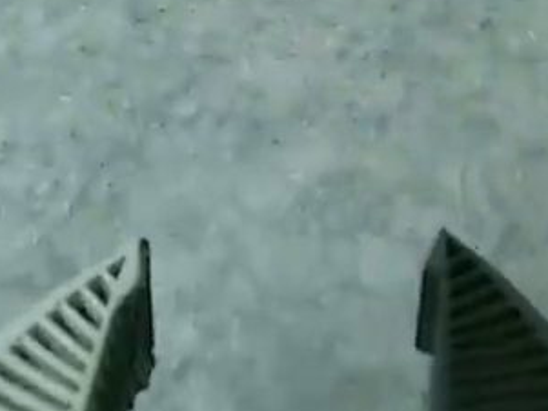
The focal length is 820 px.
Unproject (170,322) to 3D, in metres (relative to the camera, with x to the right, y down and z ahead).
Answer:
(-0.024, 0.028, 0.196)

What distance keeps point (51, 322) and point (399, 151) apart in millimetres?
136

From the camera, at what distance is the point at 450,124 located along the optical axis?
228 millimetres

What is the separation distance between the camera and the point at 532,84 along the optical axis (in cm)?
23.6

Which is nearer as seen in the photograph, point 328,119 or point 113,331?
point 113,331

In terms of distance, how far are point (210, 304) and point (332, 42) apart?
0.295ft

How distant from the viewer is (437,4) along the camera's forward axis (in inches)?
9.88

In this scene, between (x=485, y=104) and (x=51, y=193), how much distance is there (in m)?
0.121

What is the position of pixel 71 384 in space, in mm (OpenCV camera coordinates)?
(-23, 21, 97)

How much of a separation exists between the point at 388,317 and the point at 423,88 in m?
0.071

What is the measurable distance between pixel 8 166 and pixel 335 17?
106 mm

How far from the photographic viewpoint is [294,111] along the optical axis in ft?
0.748

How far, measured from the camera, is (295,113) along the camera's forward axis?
0.747ft

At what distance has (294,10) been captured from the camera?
0.812 ft

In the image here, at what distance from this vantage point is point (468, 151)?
0.734 ft

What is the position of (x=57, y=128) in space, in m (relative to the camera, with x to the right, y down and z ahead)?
(-0.059, -0.021, 0.221)

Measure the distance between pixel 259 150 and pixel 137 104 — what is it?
3.7 centimetres

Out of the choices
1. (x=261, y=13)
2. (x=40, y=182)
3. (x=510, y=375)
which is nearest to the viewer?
(x=510, y=375)

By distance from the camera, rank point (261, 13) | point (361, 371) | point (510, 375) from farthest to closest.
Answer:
point (261, 13), point (361, 371), point (510, 375)

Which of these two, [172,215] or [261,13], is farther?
[261,13]

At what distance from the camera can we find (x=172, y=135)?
22.2cm

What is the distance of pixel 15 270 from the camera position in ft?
0.657

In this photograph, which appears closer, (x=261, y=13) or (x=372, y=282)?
(x=372, y=282)
